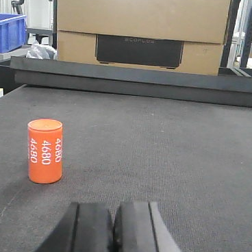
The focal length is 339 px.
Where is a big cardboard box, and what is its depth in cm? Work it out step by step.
Location: (143, 27)
Endpoints: (56, 21), (225, 34)
Span in the image = √((225 - 56)² + (34 - 21)²) = 169 px
Actual span ≈ 46.5 cm
Depth = focal length · actual span / span in the image = 339 · 46.5 / 169 = 93.3 cm
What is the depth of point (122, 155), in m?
0.577
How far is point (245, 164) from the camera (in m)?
0.585
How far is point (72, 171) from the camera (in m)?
0.507
